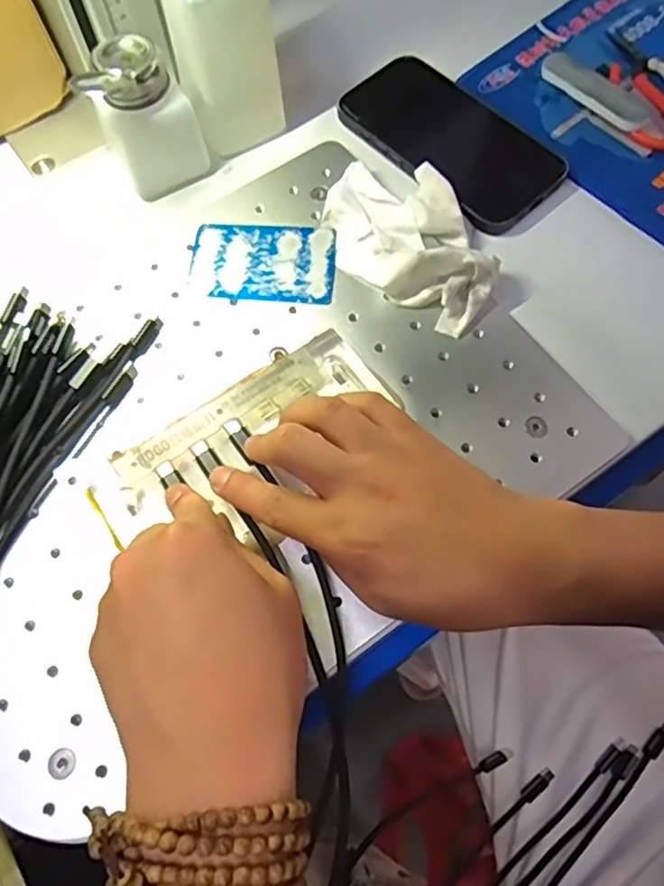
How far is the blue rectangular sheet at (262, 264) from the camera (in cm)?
37.8
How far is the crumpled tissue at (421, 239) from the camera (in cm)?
37.0
